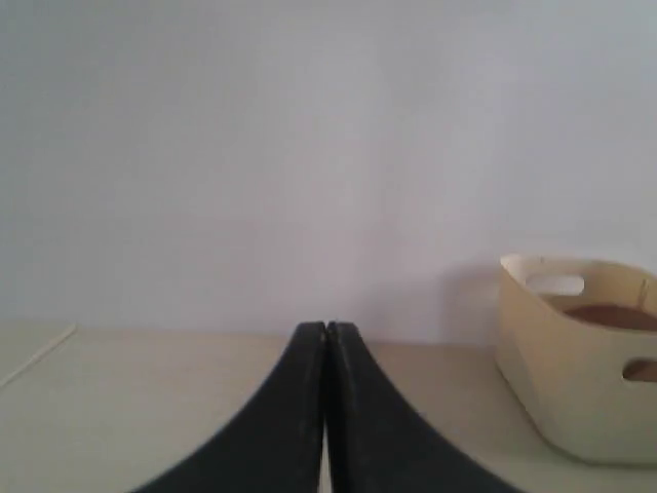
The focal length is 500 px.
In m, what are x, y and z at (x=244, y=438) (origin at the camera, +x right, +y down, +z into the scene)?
(-0.011, 0.030, 0.070)

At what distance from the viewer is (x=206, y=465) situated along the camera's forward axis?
0.206 feet

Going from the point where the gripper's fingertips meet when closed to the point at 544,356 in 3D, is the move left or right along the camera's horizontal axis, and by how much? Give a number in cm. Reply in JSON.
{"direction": "right", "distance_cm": 21.4}

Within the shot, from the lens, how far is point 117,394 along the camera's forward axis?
56.3cm

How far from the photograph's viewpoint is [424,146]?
64.1 cm

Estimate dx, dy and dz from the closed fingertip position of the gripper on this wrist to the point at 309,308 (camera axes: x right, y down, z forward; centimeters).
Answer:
(-2.6, 8.6, 58.3)

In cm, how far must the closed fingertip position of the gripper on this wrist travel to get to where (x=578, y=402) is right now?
43.6

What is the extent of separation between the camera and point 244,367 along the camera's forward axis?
629 millimetres

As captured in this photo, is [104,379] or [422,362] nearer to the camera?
[104,379]

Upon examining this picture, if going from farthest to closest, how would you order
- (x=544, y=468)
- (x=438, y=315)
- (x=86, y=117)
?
1. (x=438, y=315)
2. (x=86, y=117)
3. (x=544, y=468)

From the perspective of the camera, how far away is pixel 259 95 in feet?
2.071

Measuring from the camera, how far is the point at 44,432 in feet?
1.623

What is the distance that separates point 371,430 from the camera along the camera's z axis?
7.3 centimetres

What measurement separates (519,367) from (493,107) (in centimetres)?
31.0

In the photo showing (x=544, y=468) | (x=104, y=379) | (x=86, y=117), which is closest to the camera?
(x=544, y=468)

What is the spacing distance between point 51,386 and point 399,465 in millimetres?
622

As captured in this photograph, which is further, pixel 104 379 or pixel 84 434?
pixel 104 379

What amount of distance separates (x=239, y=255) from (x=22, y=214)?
29.3 cm

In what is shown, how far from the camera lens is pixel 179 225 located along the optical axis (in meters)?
0.678

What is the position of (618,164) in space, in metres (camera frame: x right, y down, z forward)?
(0.367, -0.074, 0.642)

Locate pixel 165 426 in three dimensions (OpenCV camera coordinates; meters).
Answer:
(-0.161, 0.203, 0.510)

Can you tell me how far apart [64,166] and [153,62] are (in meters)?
0.182

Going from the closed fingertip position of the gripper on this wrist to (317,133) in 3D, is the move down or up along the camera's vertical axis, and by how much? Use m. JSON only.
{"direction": "up", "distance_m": 0.147}

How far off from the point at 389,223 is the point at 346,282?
0.335 ft

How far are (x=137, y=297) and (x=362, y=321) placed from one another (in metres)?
0.316

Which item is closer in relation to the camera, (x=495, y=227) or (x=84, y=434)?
(x=84, y=434)

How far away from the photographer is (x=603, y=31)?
0.602 meters
